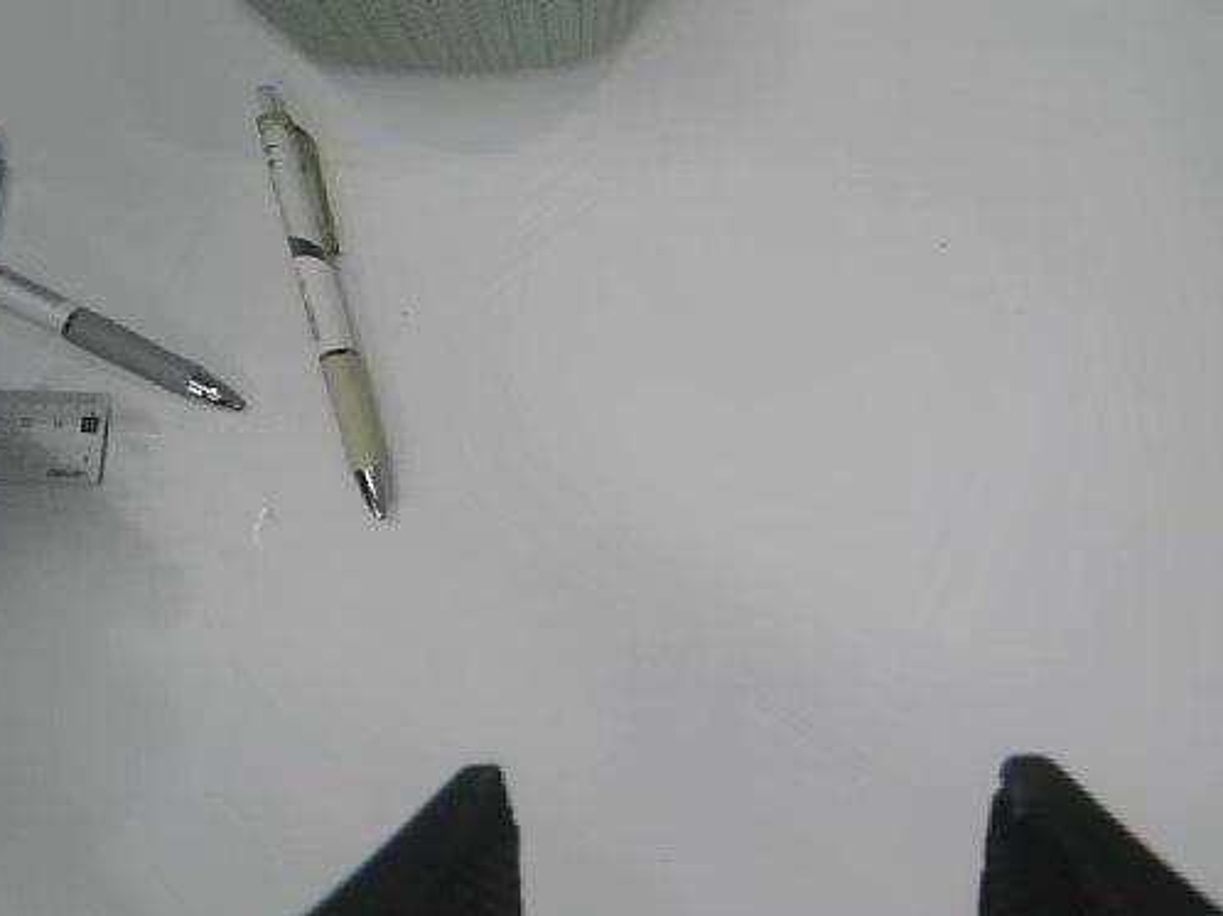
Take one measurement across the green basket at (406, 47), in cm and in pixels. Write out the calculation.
Physical size ≈ 10.6 cm
Opposite edges: (291, 35), (625, 35)
Apparent size = 625 - 291 = 334 px
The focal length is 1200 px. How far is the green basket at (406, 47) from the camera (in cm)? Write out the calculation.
Depth = focal length * physical size / apparent size = 1200 * 10.6 / 334 = 38.1 cm
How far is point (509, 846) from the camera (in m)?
0.11
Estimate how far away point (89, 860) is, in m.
0.37
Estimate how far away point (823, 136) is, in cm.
42.2
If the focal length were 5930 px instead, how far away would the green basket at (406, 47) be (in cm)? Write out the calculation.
Depth = focal length * physical size / apparent size = 5930 * 10.6 / 334 = 188.2 cm
